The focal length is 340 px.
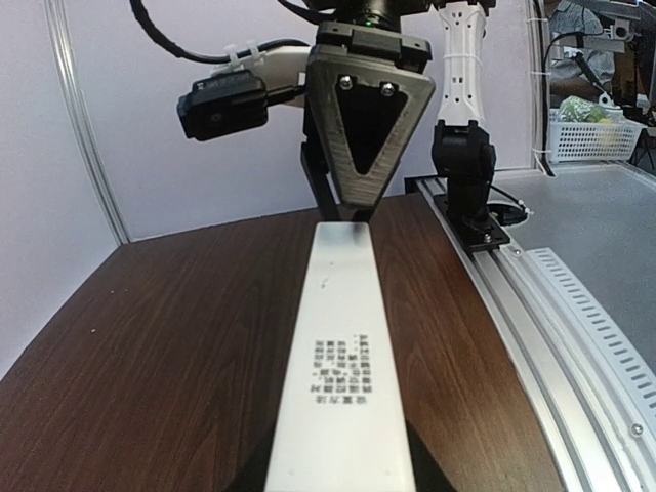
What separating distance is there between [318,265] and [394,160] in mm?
61

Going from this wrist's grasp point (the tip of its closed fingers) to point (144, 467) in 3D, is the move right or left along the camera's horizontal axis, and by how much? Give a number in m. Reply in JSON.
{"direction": "left", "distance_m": 0.171}

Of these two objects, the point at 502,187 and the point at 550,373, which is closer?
the point at 550,373

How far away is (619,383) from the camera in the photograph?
0.708 feet

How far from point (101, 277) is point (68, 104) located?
1.414ft

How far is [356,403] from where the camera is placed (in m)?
0.07

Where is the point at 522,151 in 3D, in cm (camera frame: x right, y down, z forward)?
(40.7, -23.0, 65.9)

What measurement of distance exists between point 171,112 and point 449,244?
2.013ft

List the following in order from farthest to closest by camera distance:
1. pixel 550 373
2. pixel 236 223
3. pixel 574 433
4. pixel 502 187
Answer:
1. pixel 236 223
2. pixel 502 187
3. pixel 550 373
4. pixel 574 433

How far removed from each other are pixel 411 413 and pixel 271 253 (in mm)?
356

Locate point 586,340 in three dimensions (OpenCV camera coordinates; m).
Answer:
(0.243, 0.082, 0.268)

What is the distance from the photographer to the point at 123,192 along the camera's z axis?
2.395 ft

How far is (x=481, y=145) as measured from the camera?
1.375 feet

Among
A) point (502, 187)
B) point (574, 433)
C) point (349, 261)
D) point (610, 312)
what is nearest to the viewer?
point (349, 261)

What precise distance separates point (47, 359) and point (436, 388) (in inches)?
21.15

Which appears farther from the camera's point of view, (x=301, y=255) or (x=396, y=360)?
(x=301, y=255)

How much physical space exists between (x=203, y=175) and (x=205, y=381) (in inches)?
20.49

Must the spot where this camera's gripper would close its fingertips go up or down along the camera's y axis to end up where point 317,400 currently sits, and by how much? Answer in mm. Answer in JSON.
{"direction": "up", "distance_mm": 19}

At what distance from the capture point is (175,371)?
1.109ft

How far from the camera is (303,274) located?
0.47 metres

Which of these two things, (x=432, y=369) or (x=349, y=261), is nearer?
(x=349, y=261)

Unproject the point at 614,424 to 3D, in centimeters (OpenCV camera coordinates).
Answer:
(21.8, 13.2, 18.8)

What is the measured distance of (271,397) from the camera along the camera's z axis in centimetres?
29.4

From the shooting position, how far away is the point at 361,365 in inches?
3.41

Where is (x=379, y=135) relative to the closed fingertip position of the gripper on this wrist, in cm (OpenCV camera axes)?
(1.9, -11.0, 6.3)

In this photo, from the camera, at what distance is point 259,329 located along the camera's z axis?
38.2 centimetres

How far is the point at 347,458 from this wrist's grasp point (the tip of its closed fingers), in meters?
0.04
